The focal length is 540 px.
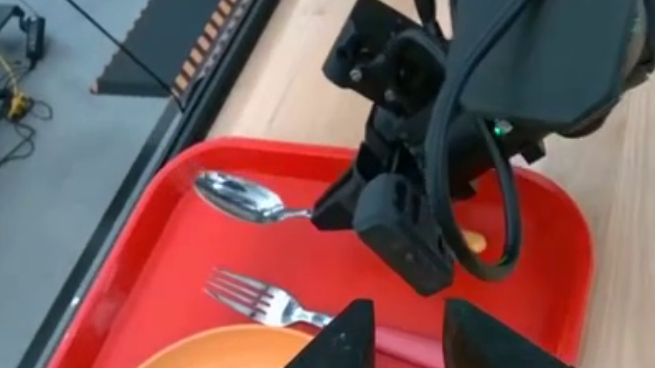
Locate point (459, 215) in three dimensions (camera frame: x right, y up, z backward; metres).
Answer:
(0.093, -0.022, -0.369)

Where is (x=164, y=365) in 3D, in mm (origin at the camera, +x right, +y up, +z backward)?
(-108, -121, -354)

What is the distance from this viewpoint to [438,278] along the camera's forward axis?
9.76 inches

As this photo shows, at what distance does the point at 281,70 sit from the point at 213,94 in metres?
0.068

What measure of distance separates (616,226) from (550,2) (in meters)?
0.196

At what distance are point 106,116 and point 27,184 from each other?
1.372 feet

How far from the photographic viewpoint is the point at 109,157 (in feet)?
7.026

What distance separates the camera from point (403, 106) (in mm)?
273

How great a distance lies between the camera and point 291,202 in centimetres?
43.5

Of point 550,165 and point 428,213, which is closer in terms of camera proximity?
point 428,213

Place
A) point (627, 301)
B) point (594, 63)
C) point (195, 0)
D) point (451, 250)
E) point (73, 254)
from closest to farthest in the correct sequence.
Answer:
1. point (594, 63)
2. point (451, 250)
3. point (627, 301)
4. point (73, 254)
5. point (195, 0)

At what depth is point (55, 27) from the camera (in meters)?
2.890

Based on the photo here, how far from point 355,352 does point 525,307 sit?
27.4cm

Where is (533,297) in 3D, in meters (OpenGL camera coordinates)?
(0.128, -0.071, -0.318)

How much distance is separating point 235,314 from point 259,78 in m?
0.241

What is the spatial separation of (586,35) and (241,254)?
12.25 inches

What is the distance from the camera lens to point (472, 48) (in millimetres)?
197

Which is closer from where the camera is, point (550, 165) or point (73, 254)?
point (550, 165)

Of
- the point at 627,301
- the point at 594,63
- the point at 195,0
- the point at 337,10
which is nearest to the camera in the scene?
the point at 594,63

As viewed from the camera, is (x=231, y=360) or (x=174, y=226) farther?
(x=174, y=226)

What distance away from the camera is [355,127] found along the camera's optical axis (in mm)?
452

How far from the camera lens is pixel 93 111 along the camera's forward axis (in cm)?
234.7

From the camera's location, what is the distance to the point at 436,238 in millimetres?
247
